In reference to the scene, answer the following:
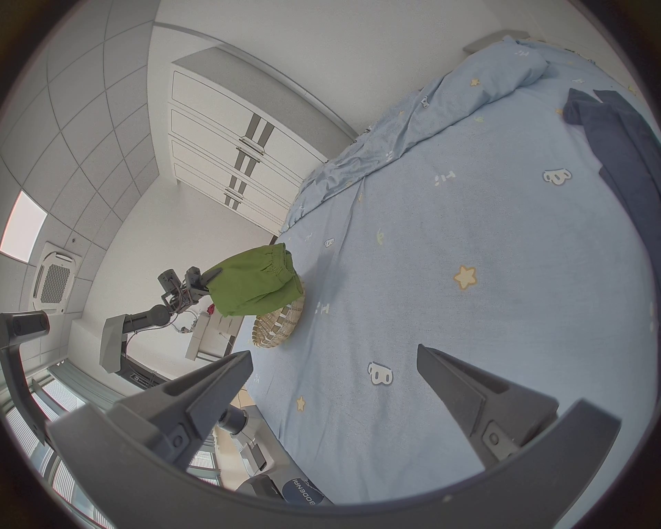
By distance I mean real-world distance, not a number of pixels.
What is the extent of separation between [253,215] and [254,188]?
1.899 feet

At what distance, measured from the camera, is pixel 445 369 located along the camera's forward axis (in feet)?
0.201

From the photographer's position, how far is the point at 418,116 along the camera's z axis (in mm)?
430

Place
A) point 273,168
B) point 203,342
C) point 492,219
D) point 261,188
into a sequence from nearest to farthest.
point 492,219 < point 273,168 < point 261,188 < point 203,342

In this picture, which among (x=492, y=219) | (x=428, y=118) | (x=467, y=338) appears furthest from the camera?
(x=428, y=118)

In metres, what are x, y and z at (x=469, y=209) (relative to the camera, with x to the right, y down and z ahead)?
(0.243, -0.097, 0.254)

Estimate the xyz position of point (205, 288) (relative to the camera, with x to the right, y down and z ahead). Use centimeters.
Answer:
(-34.3, 6.4, 42.8)

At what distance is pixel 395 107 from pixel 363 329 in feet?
2.728

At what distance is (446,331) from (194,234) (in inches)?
147.97

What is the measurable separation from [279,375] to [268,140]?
1496 mm

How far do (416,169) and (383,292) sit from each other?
34.7 centimetres

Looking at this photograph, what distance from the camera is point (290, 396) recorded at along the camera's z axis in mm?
388

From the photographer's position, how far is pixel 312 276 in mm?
596

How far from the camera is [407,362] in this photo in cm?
23.2

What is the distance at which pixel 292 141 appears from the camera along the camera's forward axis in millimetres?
1138

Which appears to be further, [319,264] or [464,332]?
[319,264]

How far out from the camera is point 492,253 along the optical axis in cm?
19.9

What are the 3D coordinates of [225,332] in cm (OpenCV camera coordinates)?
(-188.2, 121.9, 283.6)

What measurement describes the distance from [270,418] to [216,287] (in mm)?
402

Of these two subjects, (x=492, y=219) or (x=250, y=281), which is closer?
(x=492, y=219)

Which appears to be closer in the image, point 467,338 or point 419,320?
point 467,338

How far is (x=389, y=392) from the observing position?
0.227 meters

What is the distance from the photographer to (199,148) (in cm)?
130.8
